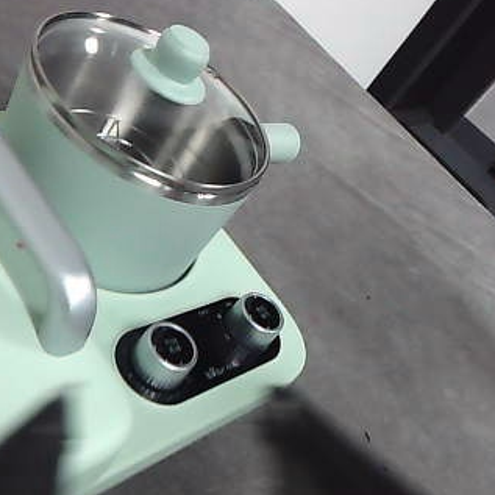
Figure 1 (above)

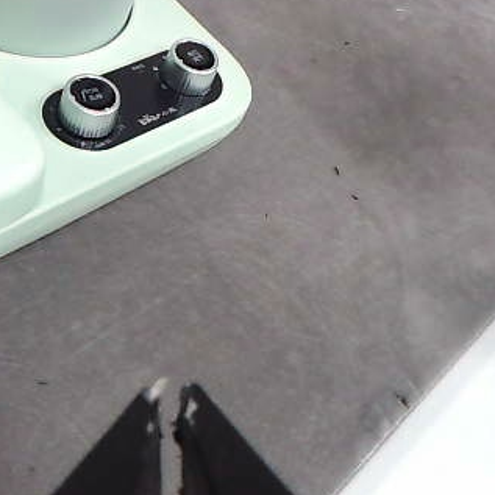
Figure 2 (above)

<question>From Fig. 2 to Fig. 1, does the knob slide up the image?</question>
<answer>no</answer>
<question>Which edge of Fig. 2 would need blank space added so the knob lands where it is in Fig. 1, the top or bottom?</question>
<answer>top</answer>
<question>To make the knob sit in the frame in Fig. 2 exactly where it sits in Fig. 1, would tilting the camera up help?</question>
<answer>yes</answer>
